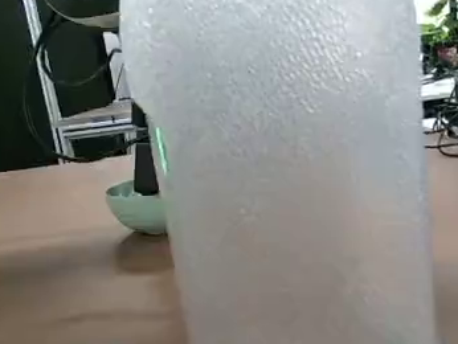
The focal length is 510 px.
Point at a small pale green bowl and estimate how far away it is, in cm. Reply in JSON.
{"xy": [139, 212], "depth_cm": 57.6}
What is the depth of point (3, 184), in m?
1.135
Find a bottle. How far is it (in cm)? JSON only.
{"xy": [269, 29], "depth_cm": 12.3}
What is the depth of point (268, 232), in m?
0.135
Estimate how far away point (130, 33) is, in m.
0.133
